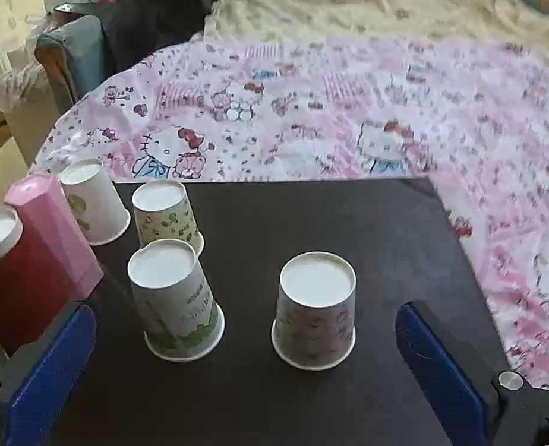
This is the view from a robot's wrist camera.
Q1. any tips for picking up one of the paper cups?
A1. Grip it lightly around the sides, since a paper cup crushes easily.

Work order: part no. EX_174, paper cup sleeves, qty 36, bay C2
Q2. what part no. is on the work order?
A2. The part number is EX_174.

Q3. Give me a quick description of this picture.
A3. Several upside-down paper cups stand on a dark surface beside a pink Hello Kitty print fabric, with blue-and-black gripper fingers at the lower edges.

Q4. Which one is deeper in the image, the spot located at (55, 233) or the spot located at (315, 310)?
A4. The spot located at (55, 233)

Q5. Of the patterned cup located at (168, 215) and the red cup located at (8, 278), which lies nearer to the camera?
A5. The red cup

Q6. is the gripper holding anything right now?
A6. No, the jaws are open and nothing is between them in their grip.

